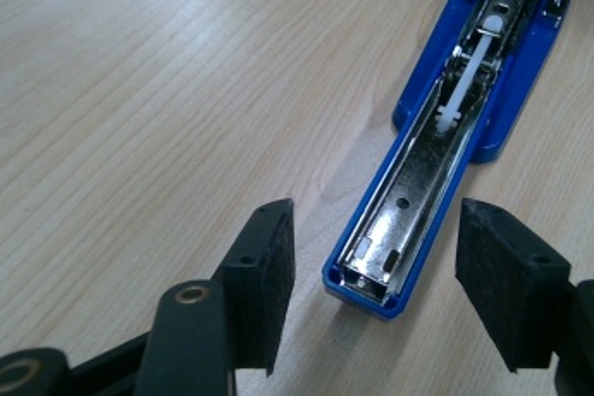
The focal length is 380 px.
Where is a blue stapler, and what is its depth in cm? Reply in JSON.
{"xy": [493, 37], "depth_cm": 15.2}
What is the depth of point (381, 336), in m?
0.13
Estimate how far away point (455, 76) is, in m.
0.14
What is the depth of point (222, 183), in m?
0.16
